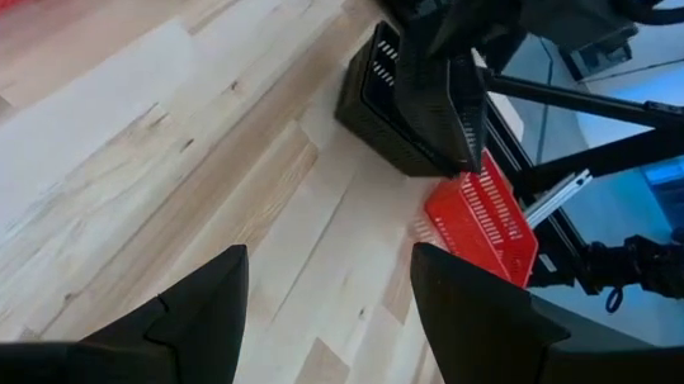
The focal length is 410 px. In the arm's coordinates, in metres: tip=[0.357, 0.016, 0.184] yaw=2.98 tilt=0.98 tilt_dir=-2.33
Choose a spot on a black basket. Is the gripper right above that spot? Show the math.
Black basket: at (368, 115)
Where the gripper would land: (104, 320)
Offset right in the image ≈ 0.203 m
Offset up in the image ≈ 0.207 m
Image right, in the arm's axes = (cos(yaw), sin(yaw)) = (cos(2.98), sin(2.98)) = (-0.987, 0.161)
Image up, in the arm's axes = (-sin(yaw), cos(yaw)) = (-0.161, -0.987)
Move = offset right * image right + offset up * image up = 0.203 * (-0.987, 0.161) + 0.207 * (-0.161, -0.987) = (-0.234, -0.172) m
Target = tip + move = (0.357, 0.016) + (-0.234, -0.172) = (0.123, -0.156) m
Length of the move = sqrt((-0.234)^2 + (-0.172)^2) = 0.290 m
Lined up (within 0.02 m)? 0.290 >= 0.02, so no
